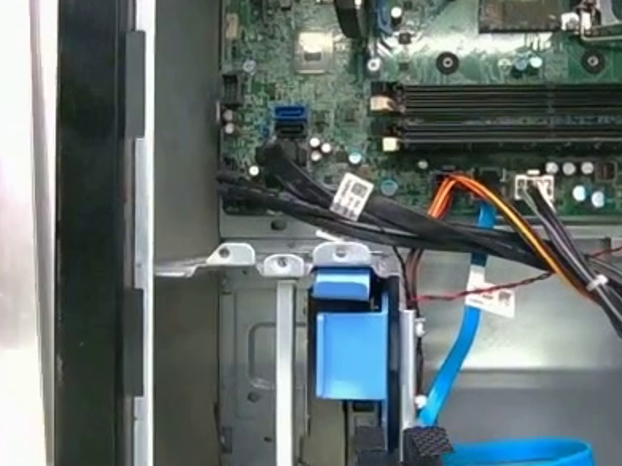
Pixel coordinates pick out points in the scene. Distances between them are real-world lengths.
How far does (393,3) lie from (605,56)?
115 mm

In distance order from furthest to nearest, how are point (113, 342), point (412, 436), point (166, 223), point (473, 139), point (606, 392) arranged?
point (606, 392) → point (473, 139) → point (166, 223) → point (113, 342) → point (412, 436)

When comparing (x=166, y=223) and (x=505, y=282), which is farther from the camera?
(x=505, y=282)

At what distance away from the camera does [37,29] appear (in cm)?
37.8

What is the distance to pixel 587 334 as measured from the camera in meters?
0.336

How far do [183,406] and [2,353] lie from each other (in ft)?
0.508

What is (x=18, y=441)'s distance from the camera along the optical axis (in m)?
0.384

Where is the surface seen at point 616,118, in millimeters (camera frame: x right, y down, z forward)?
(153, -58, 305)

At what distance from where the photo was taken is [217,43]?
336mm

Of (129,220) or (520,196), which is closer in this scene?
(129,220)

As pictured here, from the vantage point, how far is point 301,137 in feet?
1.093

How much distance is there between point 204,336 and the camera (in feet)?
1.090

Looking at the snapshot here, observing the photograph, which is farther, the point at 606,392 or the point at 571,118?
the point at 606,392

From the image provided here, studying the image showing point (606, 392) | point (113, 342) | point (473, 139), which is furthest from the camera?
point (606, 392)

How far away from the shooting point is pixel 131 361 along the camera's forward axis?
191 mm

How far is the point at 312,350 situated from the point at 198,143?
0.444 ft

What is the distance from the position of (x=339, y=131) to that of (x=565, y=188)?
12.1cm

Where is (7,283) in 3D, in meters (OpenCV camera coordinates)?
(-0.178, 0.030, 0.383)

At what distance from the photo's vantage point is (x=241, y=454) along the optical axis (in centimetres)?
35.9

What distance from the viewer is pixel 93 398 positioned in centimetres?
18.8

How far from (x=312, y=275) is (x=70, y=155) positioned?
8.1 cm

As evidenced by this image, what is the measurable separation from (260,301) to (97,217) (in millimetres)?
179

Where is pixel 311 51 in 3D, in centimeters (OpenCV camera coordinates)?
(0.0, -9.7, 33.6)
